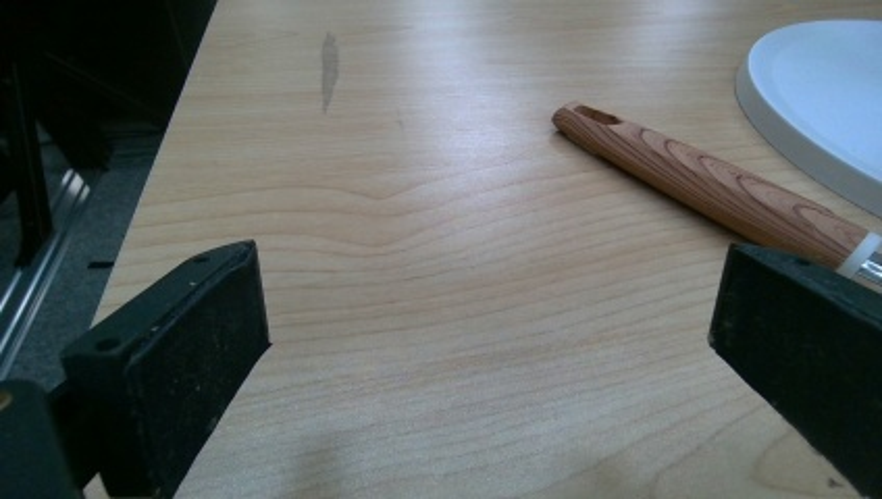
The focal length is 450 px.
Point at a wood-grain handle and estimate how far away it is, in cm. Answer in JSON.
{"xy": [783, 221], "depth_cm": 14.8}
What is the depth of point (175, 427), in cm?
6.4
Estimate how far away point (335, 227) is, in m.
0.163
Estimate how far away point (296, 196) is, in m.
0.174
